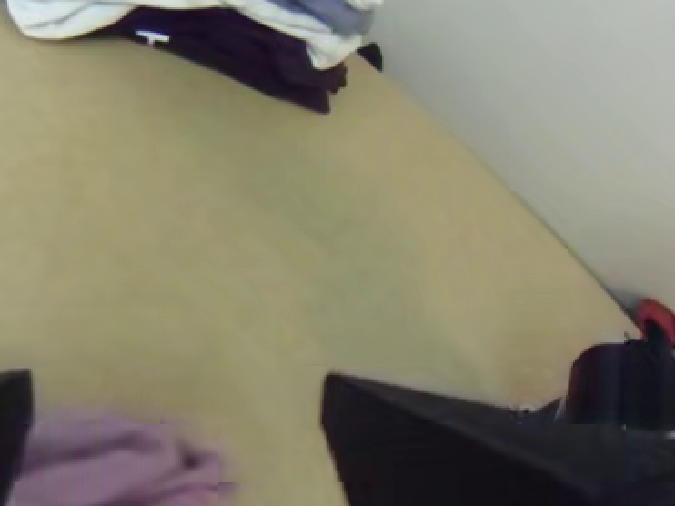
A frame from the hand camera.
is the point at (348, 326) more distant from the lens than the point at (574, 319)
a) Yes
b) No
Answer: b
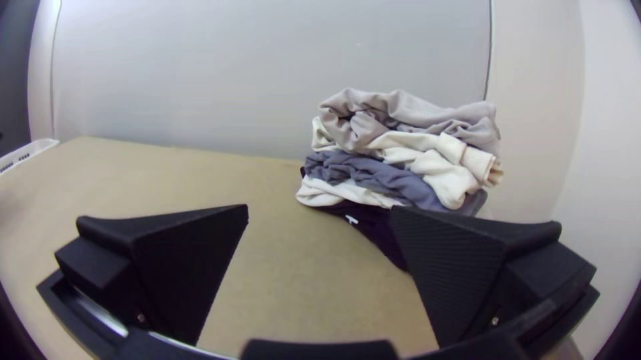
is the white garment seen at (340, 192) more distant from the lens than the point at (390, 332)
a) Yes
b) No
Answer: a
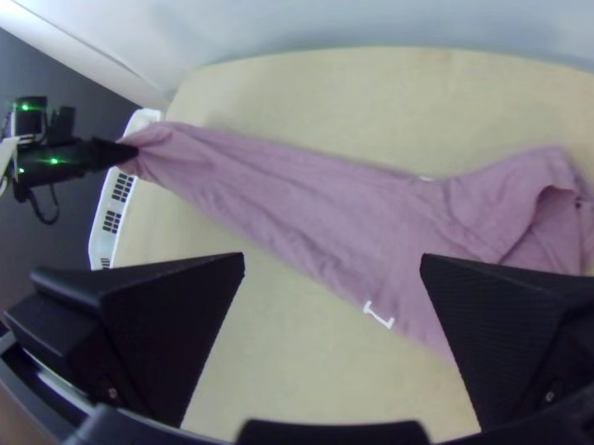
is the shirt seen at (308, 198) more distant from the lens than the point at (577, 213)
a) Yes
b) No
Answer: a
